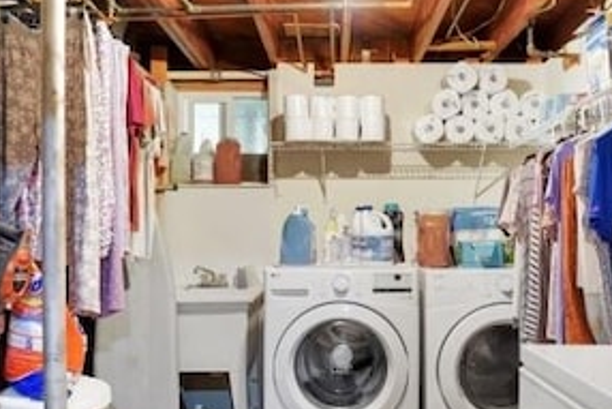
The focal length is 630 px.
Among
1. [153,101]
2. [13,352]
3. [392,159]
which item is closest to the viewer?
[13,352]

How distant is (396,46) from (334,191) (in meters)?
1.05

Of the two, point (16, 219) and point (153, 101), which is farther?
point (153, 101)

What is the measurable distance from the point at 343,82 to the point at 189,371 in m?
1.83

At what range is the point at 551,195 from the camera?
2.08 meters

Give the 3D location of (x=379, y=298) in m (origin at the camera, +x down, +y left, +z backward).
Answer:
(0.43, -0.34, -2.81)

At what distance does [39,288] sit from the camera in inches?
77.4

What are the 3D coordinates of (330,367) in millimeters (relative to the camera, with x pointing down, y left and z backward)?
(778, -123, -2971)

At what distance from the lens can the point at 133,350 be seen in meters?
2.83

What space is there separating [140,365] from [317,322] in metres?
0.81

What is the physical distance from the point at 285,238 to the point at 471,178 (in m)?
1.13

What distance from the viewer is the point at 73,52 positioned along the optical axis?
6.87 ft

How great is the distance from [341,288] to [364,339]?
326 millimetres

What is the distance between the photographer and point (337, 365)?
2.97 meters

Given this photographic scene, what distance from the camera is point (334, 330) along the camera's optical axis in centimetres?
295

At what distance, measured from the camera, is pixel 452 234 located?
3271mm

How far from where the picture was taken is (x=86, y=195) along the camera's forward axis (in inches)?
82.6

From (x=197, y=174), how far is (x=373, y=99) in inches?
44.9

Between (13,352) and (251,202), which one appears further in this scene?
(251,202)

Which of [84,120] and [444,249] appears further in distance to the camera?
[444,249]

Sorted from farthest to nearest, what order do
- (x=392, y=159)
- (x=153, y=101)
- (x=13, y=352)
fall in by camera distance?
(x=392, y=159) > (x=153, y=101) > (x=13, y=352)

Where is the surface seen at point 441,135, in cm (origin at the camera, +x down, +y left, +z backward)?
(-37, -75, -348)

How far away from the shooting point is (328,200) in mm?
3727
